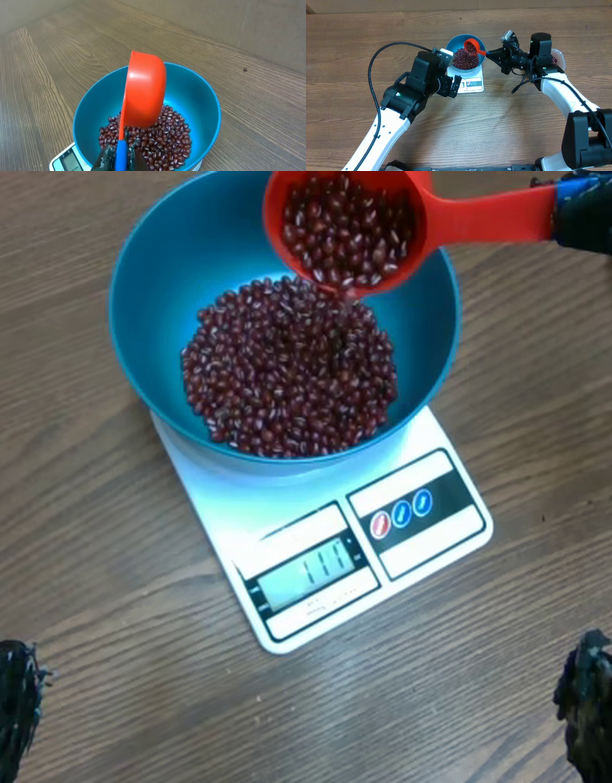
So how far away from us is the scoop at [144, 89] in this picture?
Close to 12.8 cm.
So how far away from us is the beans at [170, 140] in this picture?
Close to 23.8 cm.
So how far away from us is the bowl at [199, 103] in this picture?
Close to 23.7 cm.
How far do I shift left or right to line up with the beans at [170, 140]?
Best guess: 5.6 cm to the right.
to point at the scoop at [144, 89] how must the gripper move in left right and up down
Slide 1.2 cm to the right and 1.9 cm up.
